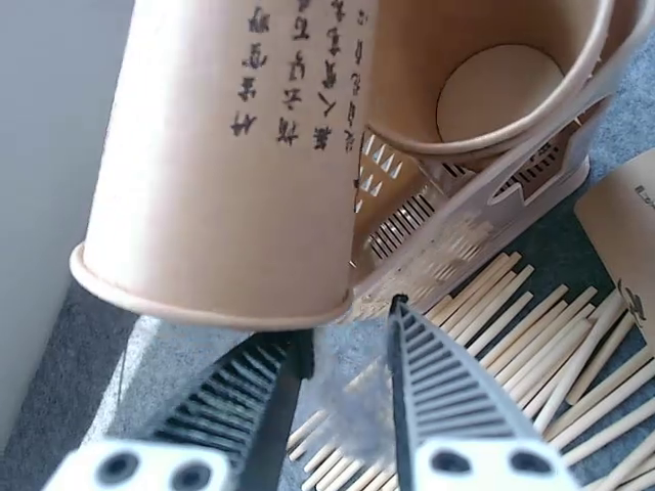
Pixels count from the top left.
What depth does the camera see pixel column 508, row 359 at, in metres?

0.257

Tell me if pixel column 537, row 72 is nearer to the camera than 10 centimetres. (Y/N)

N.

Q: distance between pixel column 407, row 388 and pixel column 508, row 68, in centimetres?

15.3

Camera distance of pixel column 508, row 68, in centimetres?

19.2

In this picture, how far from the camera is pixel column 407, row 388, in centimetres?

9.6

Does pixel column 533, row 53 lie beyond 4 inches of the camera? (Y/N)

Y.

